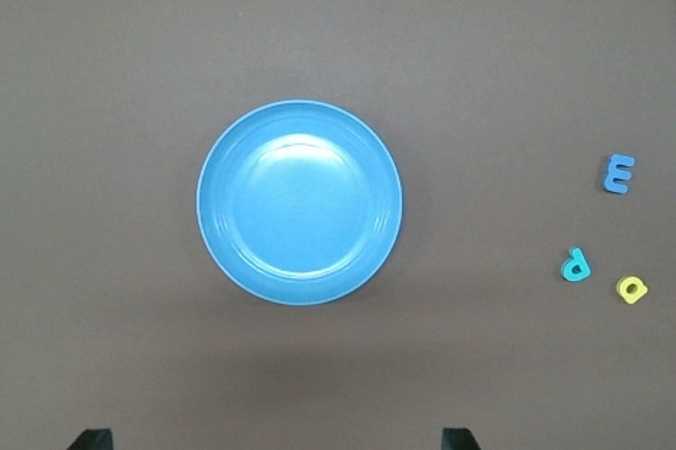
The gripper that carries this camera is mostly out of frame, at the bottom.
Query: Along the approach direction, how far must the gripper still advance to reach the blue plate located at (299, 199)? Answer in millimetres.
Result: 393
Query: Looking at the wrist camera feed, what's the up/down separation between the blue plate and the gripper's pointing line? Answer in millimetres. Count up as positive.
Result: 59
